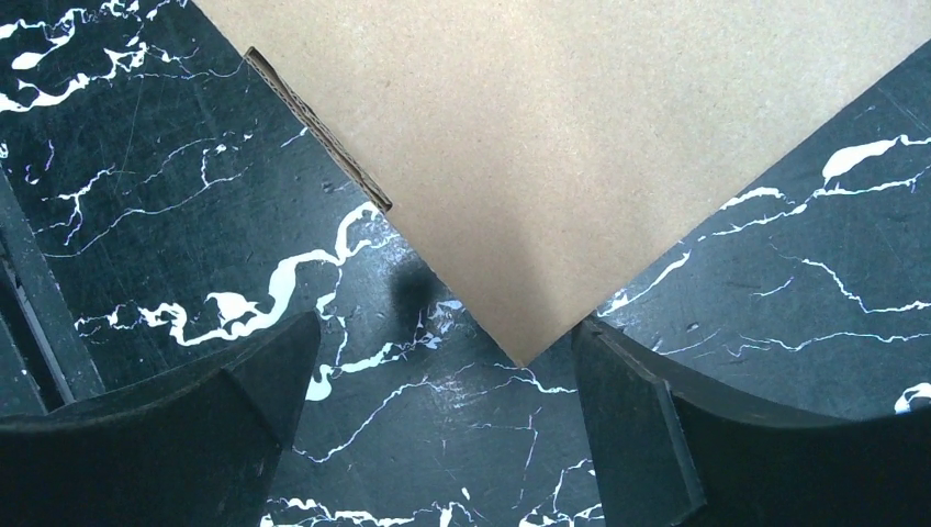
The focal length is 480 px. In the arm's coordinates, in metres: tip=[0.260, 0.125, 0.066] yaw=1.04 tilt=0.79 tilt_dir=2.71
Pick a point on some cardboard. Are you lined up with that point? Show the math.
Cardboard: pixel (551, 126)
Where the gripper would land if lowered straight down: (458, 299)
Gap right in the picture ~ 0.032 m
Gap up in the picture ~ 0.057 m
Picture right, in the arm's axes = (cos(yaw), sin(yaw)) = (cos(1.04), sin(1.04)) = (0.506, 0.862)
Picture up, in the arm's axes = (-sin(yaw), cos(yaw)) = (-0.862, 0.506)
Move = gap right * picture right + gap up * picture up = 0.032 * (0.506, 0.862) + 0.057 * (-0.862, 0.506) = (-0.033, 0.056) m
Target = tip + move = (0.260, 0.125) + (-0.033, 0.056) = (0.227, 0.181) m
Length of the move = sqrt((-0.033)**2 + 0.056**2) = 0.065 m
Lined up (within 0.02 m)? 0.065 >= 0.02, so no
